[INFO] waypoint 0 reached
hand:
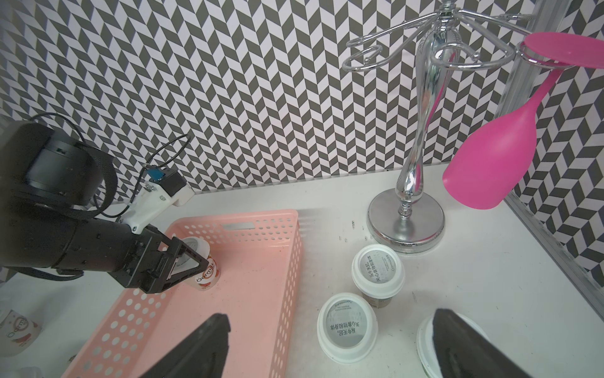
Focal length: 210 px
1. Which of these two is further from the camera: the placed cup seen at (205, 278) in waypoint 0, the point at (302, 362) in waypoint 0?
The placed cup seen at (205, 278) in waypoint 0
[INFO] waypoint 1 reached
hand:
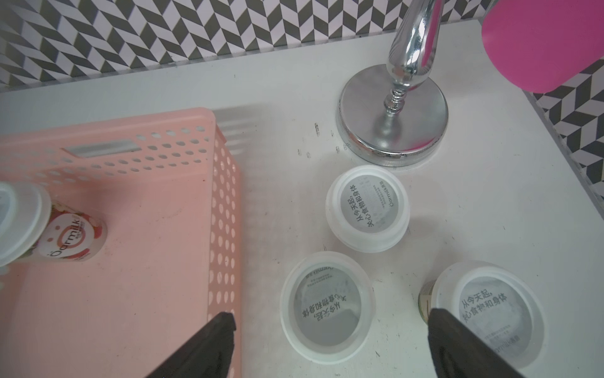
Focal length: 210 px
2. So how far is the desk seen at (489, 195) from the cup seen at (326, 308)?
About 9.6 inches
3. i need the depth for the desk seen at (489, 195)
About 10.3 inches
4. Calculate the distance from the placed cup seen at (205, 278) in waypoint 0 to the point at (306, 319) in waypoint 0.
About 7.5 inches
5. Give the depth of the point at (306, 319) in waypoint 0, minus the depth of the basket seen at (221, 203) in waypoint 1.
5.0 inches
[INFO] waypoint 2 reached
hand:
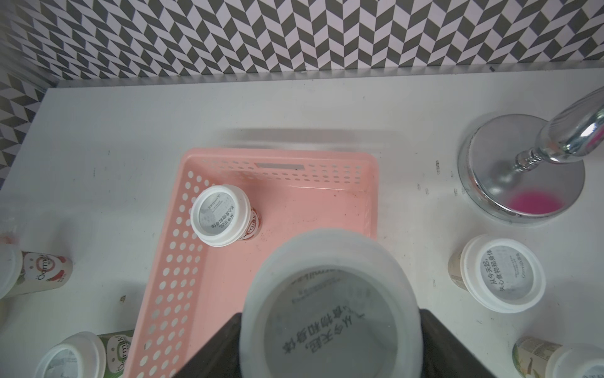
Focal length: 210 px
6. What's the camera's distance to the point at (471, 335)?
About 10.4 inches
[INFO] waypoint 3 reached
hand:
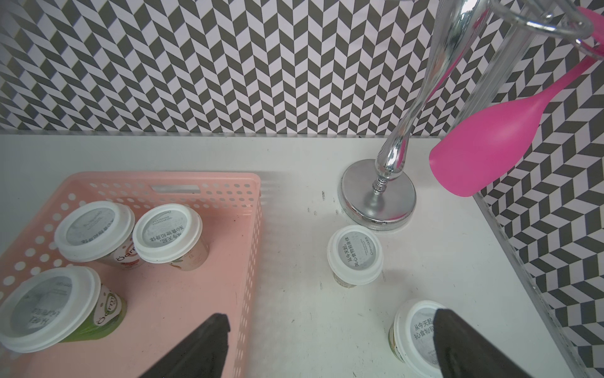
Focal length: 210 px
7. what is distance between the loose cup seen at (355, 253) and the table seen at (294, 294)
About 4.2 inches
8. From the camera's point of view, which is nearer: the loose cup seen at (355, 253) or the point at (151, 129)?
The loose cup seen at (355, 253)
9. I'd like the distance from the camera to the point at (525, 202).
About 16.0 inches
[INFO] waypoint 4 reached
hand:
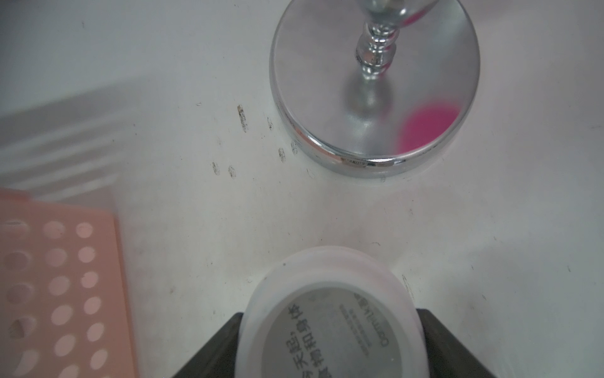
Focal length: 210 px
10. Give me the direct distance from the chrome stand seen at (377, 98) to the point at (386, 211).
About 2.9 inches
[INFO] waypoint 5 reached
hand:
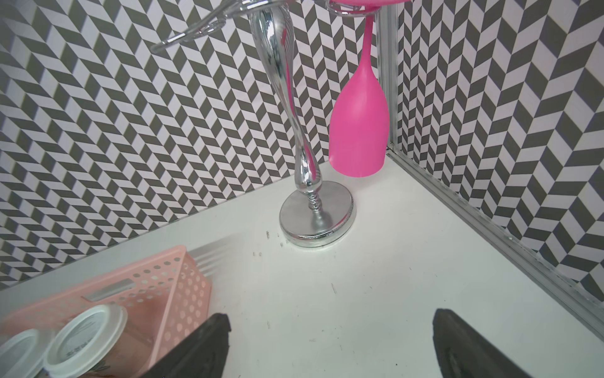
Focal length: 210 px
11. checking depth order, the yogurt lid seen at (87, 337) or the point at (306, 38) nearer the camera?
The yogurt lid seen at (87, 337)
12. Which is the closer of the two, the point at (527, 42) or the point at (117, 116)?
The point at (527, 42)
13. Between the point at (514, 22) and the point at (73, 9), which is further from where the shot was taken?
The point at (73, 9)
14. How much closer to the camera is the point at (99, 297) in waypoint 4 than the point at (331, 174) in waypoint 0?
17.7 inches
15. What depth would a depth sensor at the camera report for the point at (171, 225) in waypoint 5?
About 19.0 inches
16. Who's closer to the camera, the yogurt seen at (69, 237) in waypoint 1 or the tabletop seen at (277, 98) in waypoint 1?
The yogurt
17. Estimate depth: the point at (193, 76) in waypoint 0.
About 17.3 inches
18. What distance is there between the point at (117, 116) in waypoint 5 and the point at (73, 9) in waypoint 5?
About 5.6 inches
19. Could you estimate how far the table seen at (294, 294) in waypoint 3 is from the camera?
About 11.9 inches
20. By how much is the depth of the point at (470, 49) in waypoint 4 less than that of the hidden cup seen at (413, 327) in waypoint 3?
3.3 inches
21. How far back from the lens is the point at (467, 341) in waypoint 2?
About 10.4 inches
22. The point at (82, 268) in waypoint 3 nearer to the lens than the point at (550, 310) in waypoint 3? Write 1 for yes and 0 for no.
1
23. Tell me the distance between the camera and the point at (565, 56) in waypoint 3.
About 13.3 inches
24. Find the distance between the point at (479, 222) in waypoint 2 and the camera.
About 11.7 inches
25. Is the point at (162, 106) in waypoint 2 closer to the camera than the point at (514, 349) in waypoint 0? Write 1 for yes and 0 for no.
0
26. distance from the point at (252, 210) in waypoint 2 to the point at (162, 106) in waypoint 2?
About 12.2 inches
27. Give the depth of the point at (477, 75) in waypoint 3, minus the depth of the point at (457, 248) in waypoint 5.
5.3 inches
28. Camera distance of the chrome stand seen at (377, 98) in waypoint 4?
About 5.6 inches
